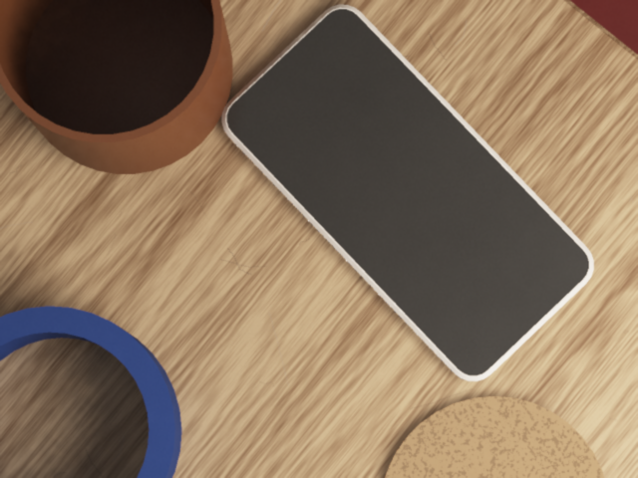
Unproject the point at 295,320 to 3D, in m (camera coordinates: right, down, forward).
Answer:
(-0.009, 0.033, 1.091)

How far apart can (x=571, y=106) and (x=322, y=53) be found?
0.103 metres

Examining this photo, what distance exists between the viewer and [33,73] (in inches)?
43.12

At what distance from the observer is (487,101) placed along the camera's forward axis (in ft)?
3.601

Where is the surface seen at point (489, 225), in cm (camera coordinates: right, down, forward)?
(6.8, -0.5, 108.5)

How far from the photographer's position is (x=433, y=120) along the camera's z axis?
108.9 centimetres

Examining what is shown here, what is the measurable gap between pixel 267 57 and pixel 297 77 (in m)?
0.017

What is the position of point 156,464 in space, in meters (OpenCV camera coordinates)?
(-0.062, 0.087, 1.038)

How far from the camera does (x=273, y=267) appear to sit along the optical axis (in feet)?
3.584

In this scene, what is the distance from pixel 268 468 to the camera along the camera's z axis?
1.086m

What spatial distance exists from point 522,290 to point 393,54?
108 mm

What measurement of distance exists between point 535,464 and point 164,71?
0.217 metres

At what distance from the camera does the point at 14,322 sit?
1043 millimetres

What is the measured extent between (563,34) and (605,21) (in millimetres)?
769

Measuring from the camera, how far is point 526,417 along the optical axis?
1083mm

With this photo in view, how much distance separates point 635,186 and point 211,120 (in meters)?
0.173

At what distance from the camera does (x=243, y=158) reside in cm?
109.6

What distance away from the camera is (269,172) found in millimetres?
1088
